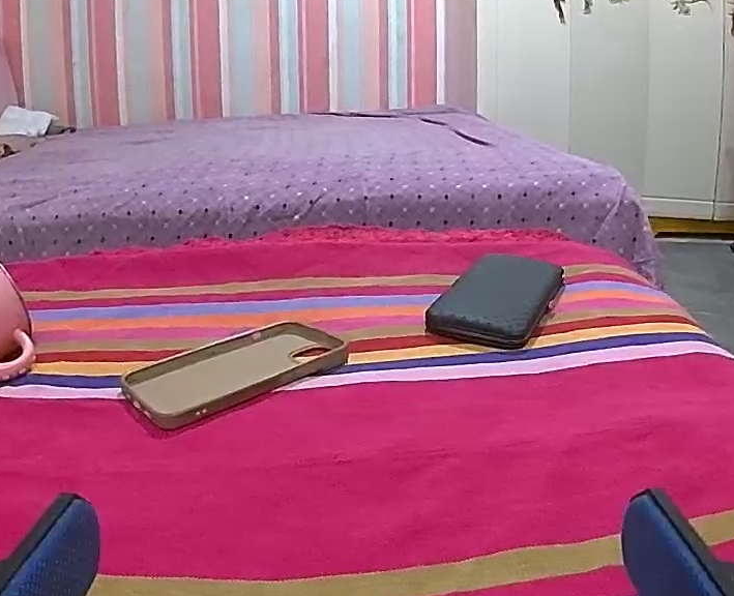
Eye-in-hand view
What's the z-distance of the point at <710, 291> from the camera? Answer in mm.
2053

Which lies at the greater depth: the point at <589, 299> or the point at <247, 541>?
point at <589, 299>

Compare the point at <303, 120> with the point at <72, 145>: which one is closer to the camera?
point at <72, 145>

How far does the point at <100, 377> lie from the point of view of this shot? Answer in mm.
409

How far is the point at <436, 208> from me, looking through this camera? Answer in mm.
1180

